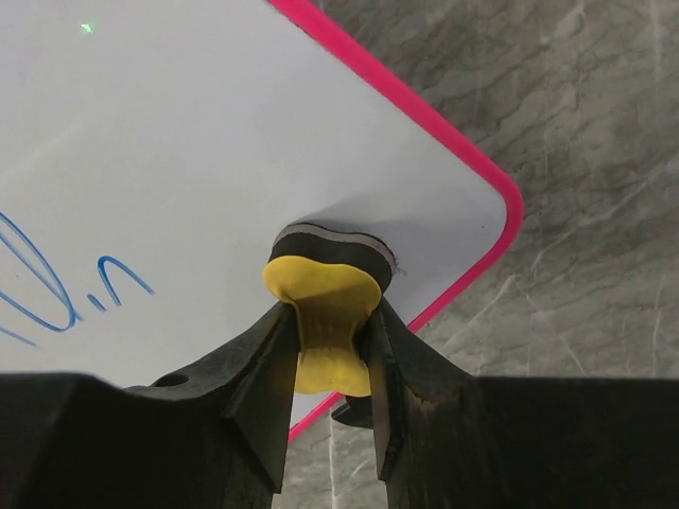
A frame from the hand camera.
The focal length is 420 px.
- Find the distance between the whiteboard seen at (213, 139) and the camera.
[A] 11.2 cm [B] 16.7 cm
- [A]
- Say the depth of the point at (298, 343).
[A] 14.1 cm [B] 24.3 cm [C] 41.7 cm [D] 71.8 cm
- [A]
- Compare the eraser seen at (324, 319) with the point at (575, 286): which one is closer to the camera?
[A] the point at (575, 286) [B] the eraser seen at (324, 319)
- [B]
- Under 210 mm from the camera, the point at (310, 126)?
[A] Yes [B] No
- [A]
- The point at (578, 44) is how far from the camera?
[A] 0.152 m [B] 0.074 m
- [A]
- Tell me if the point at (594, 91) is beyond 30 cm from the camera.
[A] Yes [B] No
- [B]
